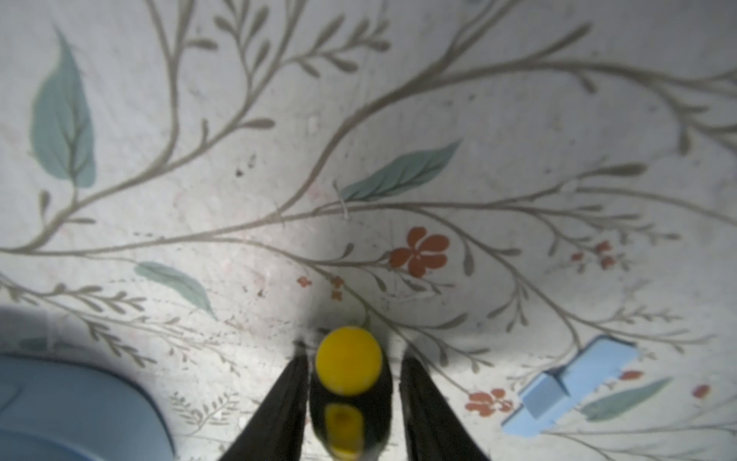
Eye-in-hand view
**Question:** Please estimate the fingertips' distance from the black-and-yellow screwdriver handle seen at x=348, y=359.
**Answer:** 2.4 cm

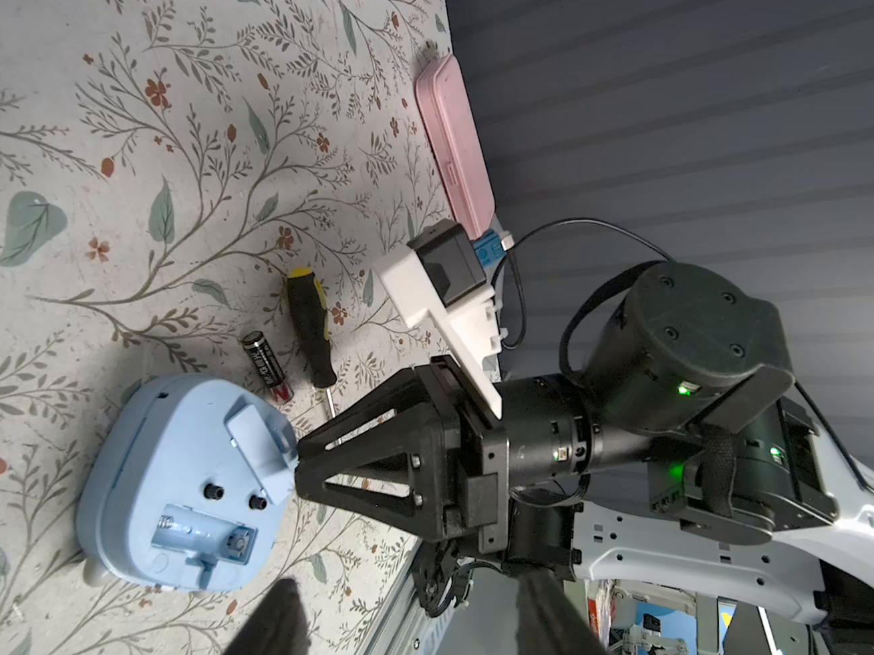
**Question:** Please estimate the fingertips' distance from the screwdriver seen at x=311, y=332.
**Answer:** 22.7 cm

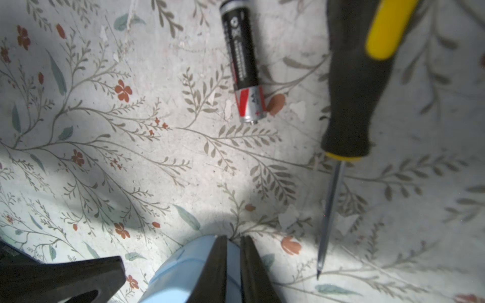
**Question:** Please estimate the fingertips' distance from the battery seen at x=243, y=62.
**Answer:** 8.8 cm

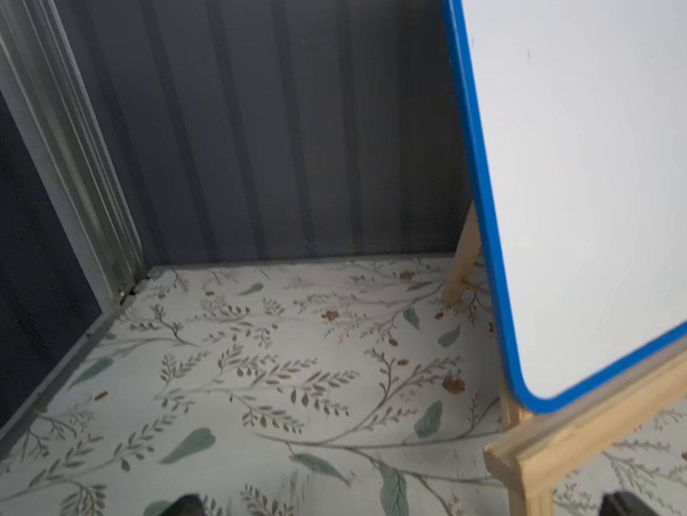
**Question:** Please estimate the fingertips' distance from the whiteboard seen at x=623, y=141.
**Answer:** 16.9 cm

